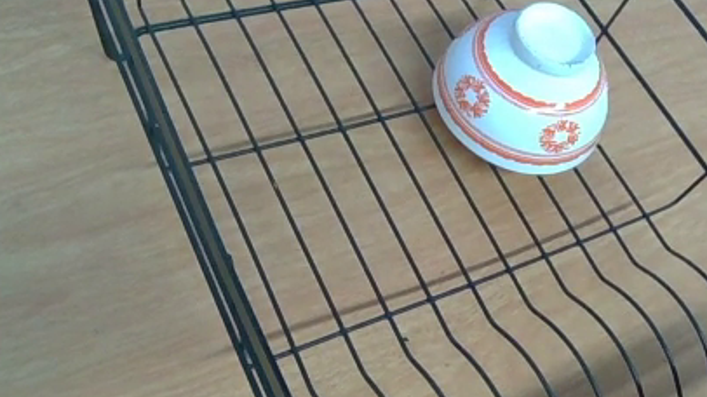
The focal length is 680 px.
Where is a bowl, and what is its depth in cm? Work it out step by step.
Pixel: (518, 86)
Opposite edges: (440, 114), (604, 73)
Size in the image = √((604 - 440)² + (114 - 73)²) = 169 px
Actual size ≈ 10.0 cm
Distance from the camera = focal length · actual size / size in the image = 680 · 10.0 / 169 = 40.2 cm
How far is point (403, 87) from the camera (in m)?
0.450
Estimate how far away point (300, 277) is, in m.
0.372
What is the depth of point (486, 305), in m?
0.390
